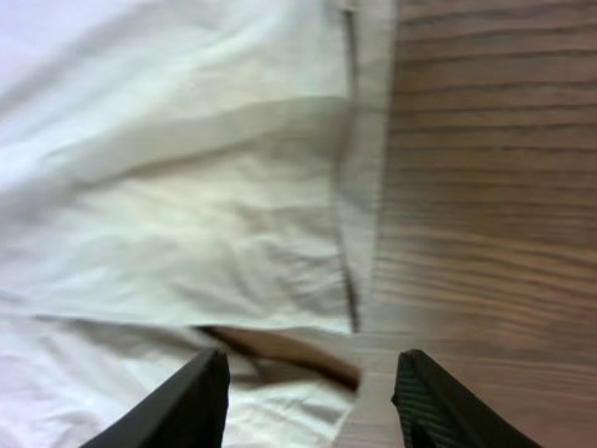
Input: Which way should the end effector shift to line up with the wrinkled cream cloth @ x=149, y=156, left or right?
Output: left
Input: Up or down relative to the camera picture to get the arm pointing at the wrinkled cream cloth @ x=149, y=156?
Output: up
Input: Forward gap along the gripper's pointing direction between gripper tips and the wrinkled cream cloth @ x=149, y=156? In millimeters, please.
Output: 144 mm
